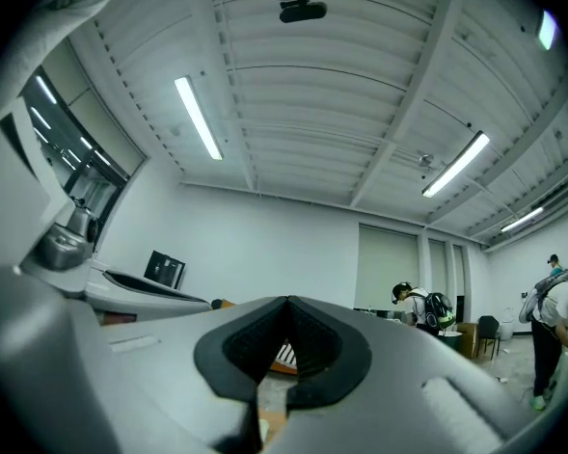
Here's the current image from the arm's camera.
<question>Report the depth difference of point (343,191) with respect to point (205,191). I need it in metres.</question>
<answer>approximately -0.42 m</answer>
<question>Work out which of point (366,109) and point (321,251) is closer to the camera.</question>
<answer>point (366,109)</answer>
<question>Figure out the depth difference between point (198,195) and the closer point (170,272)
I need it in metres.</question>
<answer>approximately 0.77 m</answer>
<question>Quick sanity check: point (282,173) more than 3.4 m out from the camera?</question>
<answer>no</answer>
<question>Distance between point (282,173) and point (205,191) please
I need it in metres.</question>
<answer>approximately 1.75 m</answer>
